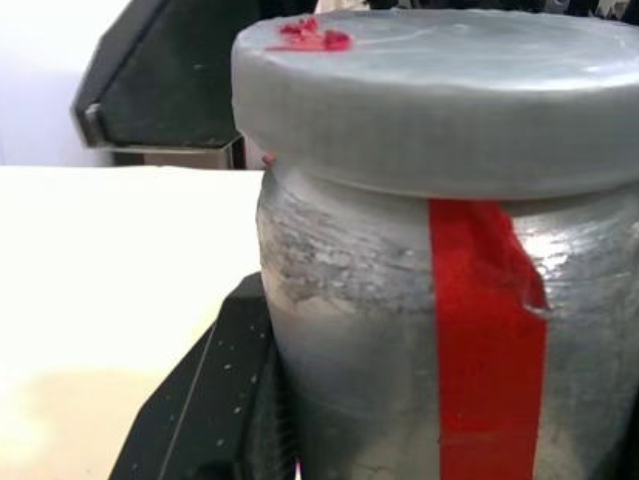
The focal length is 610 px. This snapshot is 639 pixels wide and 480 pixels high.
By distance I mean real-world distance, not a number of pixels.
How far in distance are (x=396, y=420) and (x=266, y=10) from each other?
0.078 metres

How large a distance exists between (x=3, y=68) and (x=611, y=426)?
3.347ft

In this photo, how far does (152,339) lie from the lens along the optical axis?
0.363 m

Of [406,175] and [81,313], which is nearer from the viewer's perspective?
[406,175]

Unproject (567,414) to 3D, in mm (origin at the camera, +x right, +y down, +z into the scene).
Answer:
(25, 18, 59)

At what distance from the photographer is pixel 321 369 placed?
0.064 metres

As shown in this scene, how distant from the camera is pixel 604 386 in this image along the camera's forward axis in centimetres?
5.9

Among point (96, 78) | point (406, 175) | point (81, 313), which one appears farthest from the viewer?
point (81, 313)

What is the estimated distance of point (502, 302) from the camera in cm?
5.5

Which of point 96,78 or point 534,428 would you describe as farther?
point 96,78

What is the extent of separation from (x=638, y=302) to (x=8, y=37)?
1034 mm

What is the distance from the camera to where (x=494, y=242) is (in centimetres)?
5.4

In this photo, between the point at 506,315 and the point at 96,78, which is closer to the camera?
the point at 506,315

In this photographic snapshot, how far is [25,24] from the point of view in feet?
3.098

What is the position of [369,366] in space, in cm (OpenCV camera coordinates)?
(0.5, 1.3, 6.0)

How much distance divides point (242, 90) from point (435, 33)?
0.023m

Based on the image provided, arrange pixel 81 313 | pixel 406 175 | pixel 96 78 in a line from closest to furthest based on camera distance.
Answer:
pixel 406 175 → pixel 96 78 → pixel 81 313

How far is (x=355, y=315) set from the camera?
0.194ft

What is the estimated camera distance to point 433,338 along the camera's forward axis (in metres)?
0.057

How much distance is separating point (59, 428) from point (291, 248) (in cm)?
27.6

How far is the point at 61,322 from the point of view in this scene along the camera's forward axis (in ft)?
1.256

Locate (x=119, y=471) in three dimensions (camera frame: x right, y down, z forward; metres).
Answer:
(-0.019, 0.023, 0.062)

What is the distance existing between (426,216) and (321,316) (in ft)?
0.050
